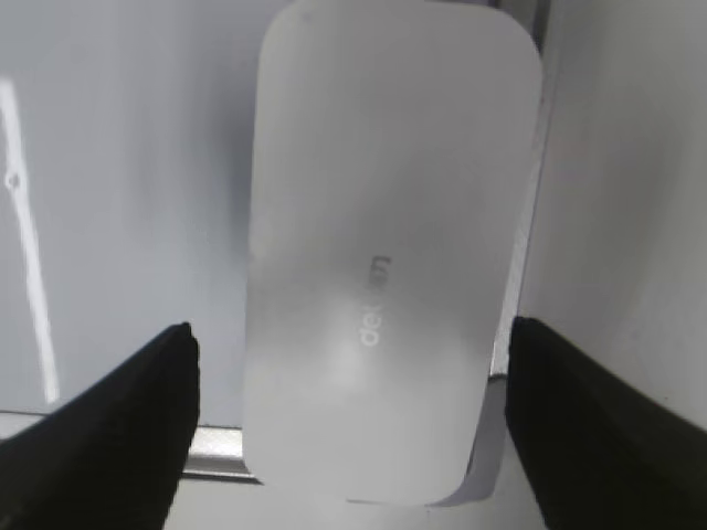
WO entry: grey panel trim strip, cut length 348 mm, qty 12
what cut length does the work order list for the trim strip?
The work order lists a cut length of 348 mm.
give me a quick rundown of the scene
A pale, rounded rectangular object with a small printed logo sits in the middle of the view, over grey panel-like surfaces with metallic-looking edges. Two dark, blurry gripper fingers come in from the lower left and lower right. A thin white streak runs down the grey surface on the left.
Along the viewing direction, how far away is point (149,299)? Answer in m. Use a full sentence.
The range from the camera to point (149,299) is 0.172m.
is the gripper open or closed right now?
Open
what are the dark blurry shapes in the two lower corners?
They look like the gripper's own fingers.
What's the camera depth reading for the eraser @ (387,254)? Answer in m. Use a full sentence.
The camera sees the eraser @ (387,254) at a depth of 0.135m.
